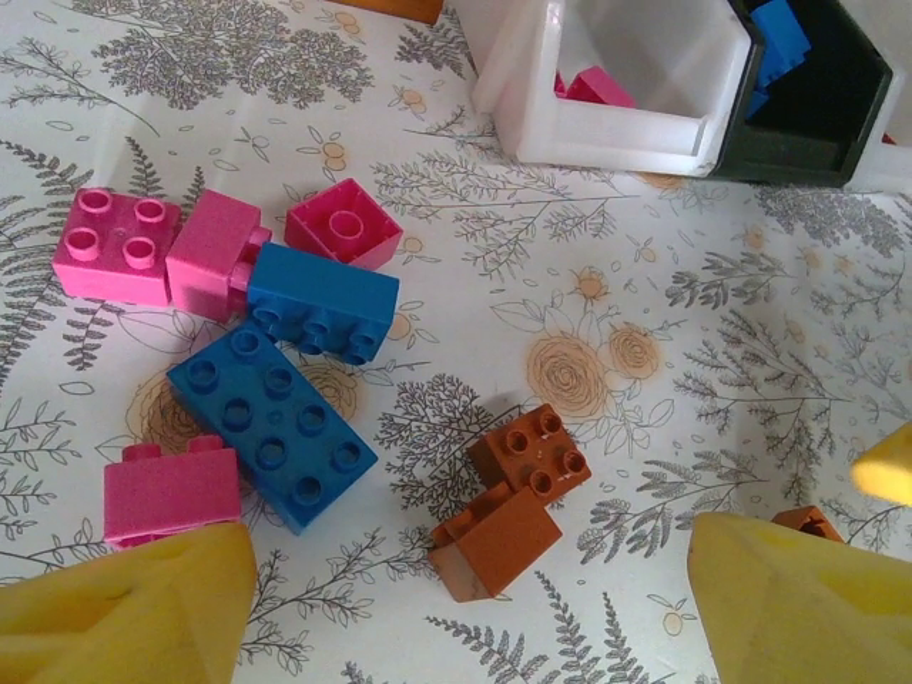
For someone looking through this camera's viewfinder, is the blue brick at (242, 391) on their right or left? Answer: left
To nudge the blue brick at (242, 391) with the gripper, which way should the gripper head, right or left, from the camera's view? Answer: left
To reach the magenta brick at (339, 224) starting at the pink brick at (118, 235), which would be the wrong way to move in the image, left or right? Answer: left
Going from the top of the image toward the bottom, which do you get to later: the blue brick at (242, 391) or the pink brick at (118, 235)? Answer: the blue brick
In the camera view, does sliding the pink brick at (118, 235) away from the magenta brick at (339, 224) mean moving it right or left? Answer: left
